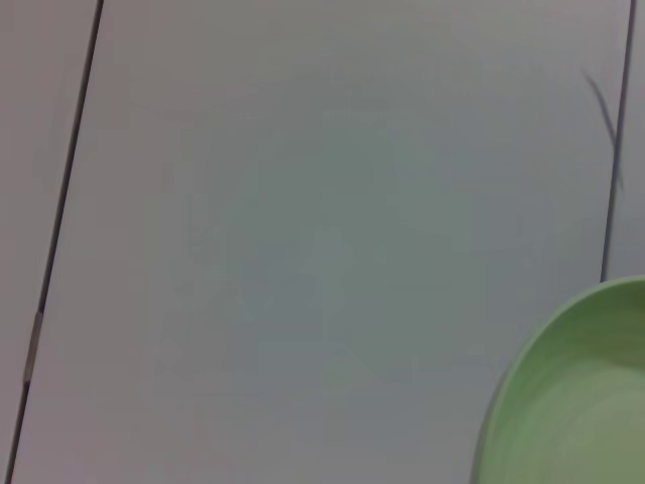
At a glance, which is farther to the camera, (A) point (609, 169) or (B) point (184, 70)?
(A) point (609, 169)

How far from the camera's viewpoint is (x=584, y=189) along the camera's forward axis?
1.572 ft

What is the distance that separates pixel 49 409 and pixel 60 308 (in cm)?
6.6

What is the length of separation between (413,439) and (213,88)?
11.33 inches

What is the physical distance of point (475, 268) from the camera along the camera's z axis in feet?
1.505

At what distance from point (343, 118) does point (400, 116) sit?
44 mm

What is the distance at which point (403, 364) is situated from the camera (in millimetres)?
445

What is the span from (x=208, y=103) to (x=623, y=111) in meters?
0.324

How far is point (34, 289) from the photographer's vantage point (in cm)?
40.7

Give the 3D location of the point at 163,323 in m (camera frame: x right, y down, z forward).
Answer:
(-0.103, 0.053, 0.418)

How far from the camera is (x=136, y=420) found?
0.412 meters

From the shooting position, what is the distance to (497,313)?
46.0 cm

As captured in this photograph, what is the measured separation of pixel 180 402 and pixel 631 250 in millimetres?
358

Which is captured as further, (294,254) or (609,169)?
(609,169)

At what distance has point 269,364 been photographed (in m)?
0.429

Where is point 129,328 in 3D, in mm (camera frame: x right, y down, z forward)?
(-125, 56, 415)

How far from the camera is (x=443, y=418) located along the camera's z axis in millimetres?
448

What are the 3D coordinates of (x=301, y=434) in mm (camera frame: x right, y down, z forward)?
(-10, 132, 430)

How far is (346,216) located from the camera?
0.445 meters

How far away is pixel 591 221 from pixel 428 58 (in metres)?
0.177
